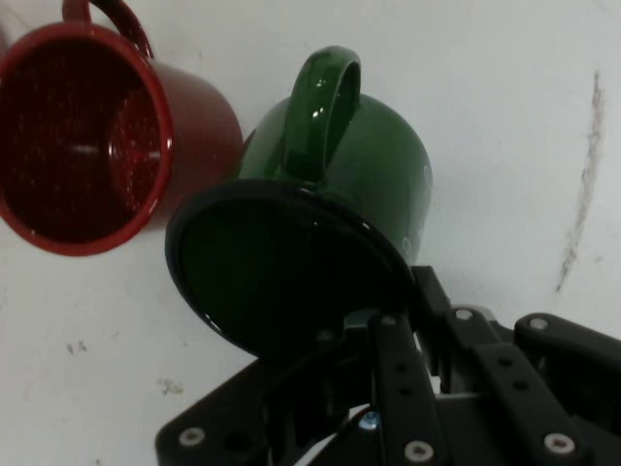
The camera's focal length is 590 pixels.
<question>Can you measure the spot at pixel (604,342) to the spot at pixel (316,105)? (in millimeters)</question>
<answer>approx. 96 mm</answer>
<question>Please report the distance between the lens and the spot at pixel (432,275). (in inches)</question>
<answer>approx. 7.3 in</answer>
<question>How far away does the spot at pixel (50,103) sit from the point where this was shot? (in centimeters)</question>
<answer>approx. 28.7 cm</answer>
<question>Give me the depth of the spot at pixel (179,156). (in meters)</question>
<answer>approx. 0.243 m</answer>
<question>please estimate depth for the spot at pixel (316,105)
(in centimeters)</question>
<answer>approx. 16.8 cm</answer>
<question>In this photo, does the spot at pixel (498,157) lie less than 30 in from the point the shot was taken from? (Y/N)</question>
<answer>Y</answer>
